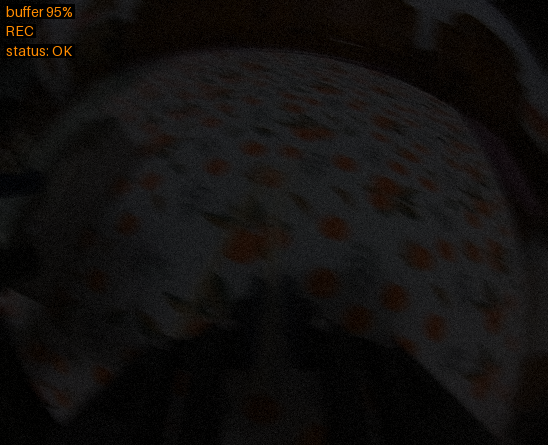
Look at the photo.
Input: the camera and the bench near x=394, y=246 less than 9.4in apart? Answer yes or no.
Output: Yes
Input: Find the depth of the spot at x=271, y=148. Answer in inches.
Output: Roughly 7.6in
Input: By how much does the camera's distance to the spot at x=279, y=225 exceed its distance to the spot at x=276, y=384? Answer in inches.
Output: Roughly 2.0in
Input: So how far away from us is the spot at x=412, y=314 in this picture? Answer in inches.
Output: Roughly 4.6in
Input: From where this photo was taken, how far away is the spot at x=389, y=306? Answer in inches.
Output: Roughly 4.8in
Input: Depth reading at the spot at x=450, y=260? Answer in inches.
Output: Roughly 5.3in
